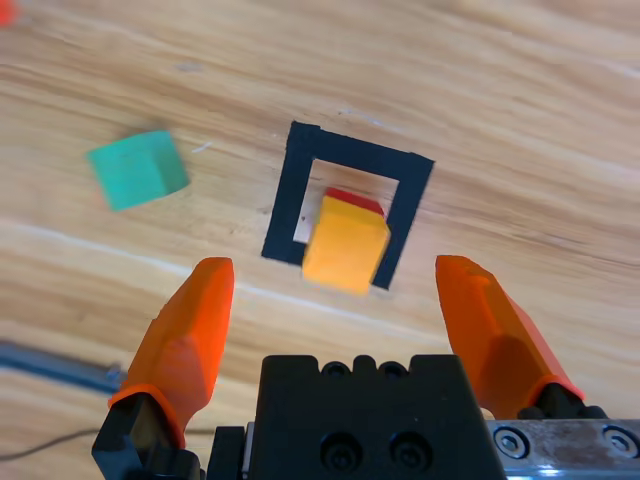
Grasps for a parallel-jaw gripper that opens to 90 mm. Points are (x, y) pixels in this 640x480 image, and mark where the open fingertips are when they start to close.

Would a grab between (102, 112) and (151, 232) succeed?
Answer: Yes

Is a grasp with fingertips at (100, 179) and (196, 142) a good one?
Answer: Yes

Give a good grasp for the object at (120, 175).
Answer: [[123, 215], [182, 115]]

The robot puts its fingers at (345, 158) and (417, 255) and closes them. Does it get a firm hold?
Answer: No

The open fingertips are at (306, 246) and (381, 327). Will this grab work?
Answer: No

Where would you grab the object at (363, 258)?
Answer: [[295, 223], [391, 252]]

